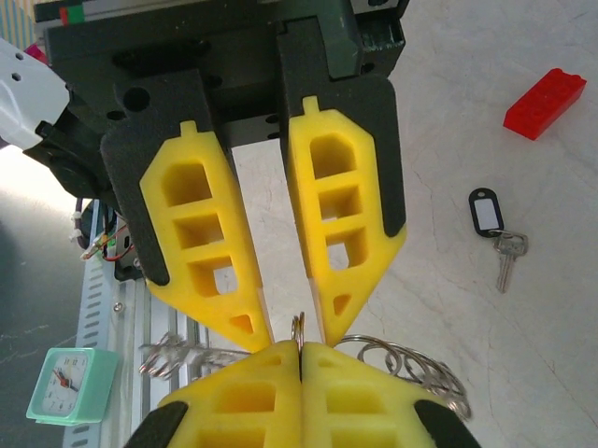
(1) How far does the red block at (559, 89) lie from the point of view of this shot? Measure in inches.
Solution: 12.7 in
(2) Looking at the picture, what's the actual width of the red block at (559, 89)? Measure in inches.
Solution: 1.3 in
